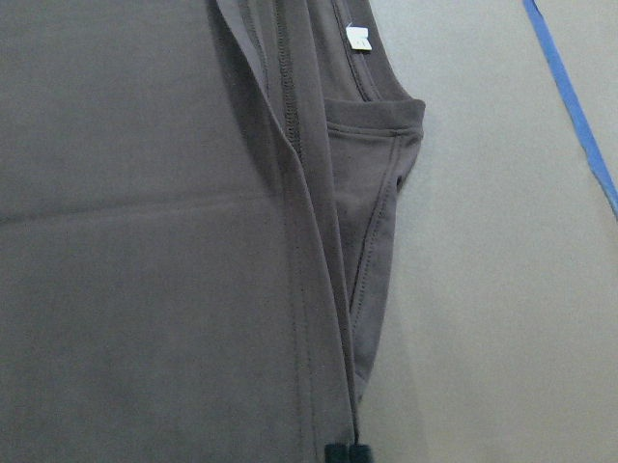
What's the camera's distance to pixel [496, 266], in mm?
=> Approximately 219mm.
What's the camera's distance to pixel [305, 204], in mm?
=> Approximately 225mm.
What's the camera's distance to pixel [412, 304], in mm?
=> Approximately 208mm.
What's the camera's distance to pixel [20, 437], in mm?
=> Approximately 190mm.
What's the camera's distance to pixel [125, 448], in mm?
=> Approximately 188mm.
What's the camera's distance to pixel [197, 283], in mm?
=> Approximately 217mm.
